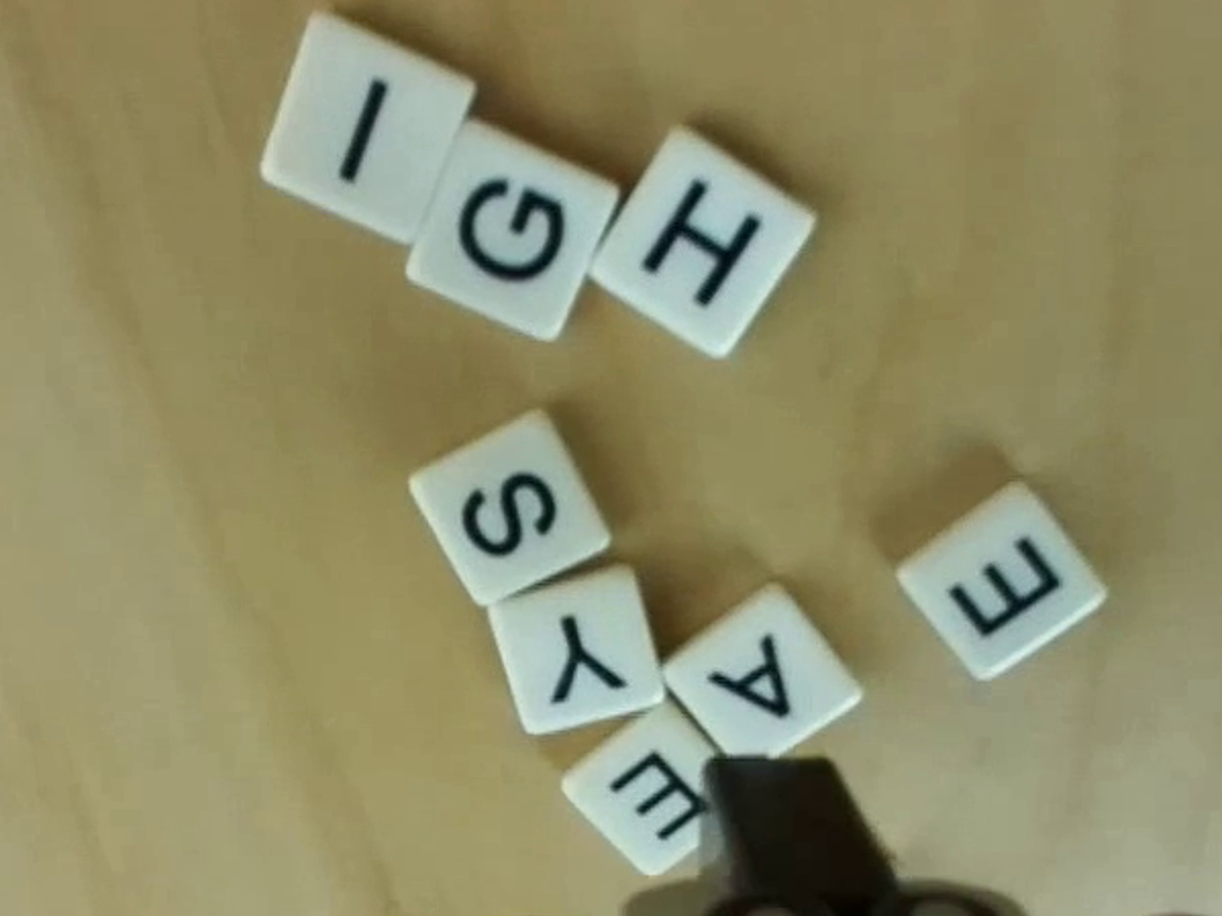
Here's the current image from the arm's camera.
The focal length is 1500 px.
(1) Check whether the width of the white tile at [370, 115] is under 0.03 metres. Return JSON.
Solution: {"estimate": true}
